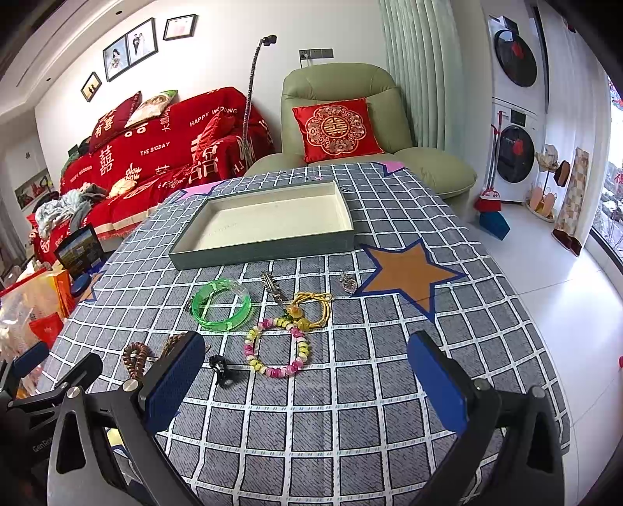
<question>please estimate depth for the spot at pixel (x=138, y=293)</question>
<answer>13.0 inches.</answer>
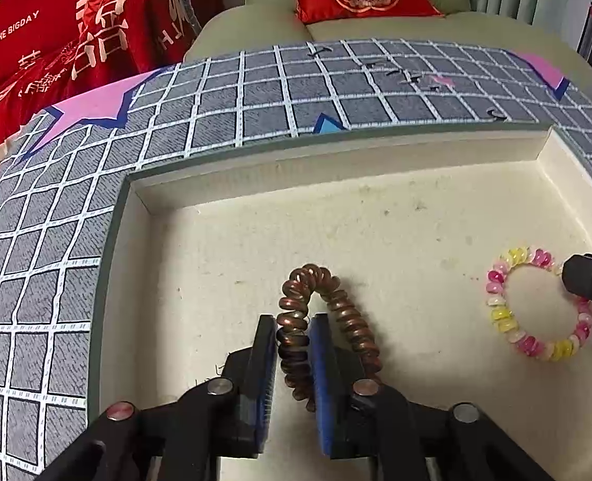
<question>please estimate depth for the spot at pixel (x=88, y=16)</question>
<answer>23.8 inches.</answer>
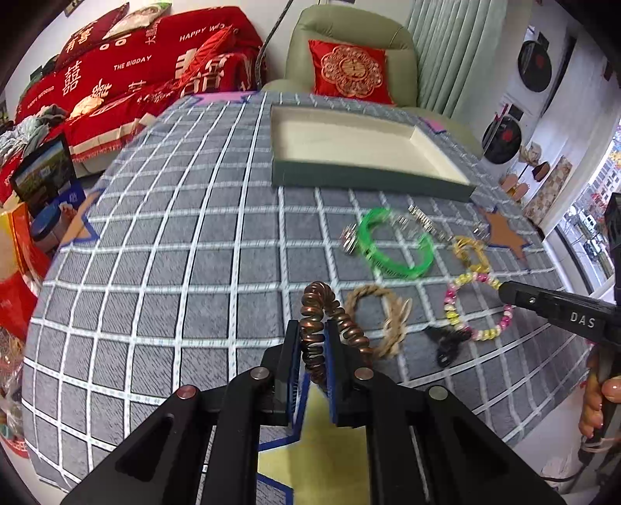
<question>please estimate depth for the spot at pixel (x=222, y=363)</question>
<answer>5.5 inches.</answer>
